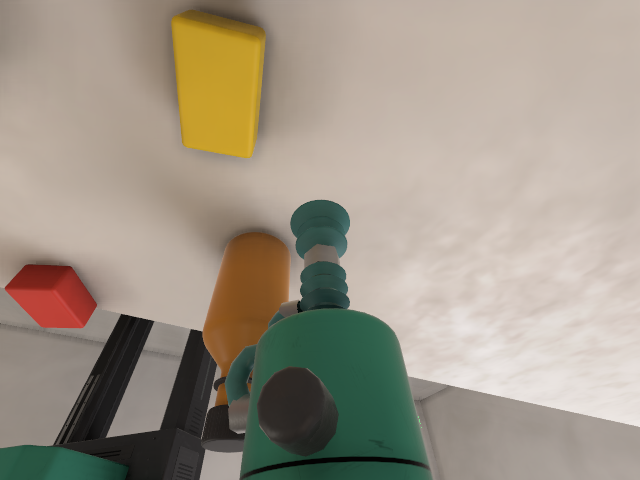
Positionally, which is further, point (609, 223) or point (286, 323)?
point (609, 223)

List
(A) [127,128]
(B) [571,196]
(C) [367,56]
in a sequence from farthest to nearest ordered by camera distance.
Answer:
1. (B) [571,196]
2. (A) [127,128]
3. (C) [367,56]

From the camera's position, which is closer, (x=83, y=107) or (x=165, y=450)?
(x=83, y=107)

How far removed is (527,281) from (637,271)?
0.352 feet

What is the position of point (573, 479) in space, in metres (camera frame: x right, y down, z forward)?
(1.516, 1.432, 1.783)

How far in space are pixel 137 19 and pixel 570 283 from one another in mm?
412

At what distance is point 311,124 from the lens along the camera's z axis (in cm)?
18.4

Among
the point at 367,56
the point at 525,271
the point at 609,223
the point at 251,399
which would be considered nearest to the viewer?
the point at 251,399

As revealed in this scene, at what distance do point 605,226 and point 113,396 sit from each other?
51.84 inches

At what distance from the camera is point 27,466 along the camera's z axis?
557 millimetres

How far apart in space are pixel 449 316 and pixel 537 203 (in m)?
0.16

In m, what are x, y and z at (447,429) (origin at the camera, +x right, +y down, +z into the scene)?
(1.108, 1.647, 2.592)

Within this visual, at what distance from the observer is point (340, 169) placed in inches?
8.13

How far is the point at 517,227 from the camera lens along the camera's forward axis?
0.821ft

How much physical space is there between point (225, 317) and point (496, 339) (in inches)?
14.03

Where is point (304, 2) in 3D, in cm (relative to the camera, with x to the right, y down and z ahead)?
(-0.7, -11.5, 14.4)

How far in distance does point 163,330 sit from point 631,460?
2.76m

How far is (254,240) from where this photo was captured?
231 mm

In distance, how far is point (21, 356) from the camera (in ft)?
5.67

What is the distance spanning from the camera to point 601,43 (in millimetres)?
161

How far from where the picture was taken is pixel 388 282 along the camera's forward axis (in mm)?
294

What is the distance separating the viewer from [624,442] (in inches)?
64.99

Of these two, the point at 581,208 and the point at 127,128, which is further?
the point at 581,208
